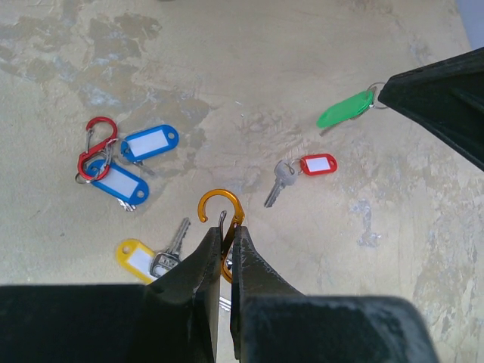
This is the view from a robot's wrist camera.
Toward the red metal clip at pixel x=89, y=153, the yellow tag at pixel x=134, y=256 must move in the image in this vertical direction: up.
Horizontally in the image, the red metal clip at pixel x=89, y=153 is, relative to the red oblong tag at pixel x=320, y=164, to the left.
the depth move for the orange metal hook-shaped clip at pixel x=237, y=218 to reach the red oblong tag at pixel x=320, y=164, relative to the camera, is farther
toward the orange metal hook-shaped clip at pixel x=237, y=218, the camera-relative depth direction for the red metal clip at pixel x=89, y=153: closer
